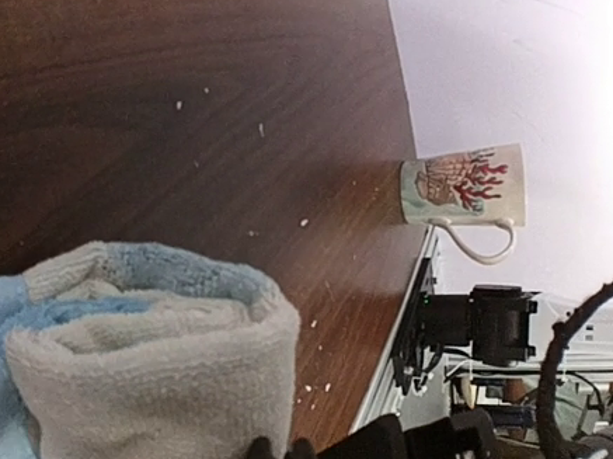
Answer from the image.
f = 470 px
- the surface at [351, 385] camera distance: 358 millimetres.
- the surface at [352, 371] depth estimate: 363 millimetres.
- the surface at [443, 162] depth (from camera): 506 millimetres.
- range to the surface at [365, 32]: 433 millimetres.
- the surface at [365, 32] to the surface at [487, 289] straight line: 307 millimetres.
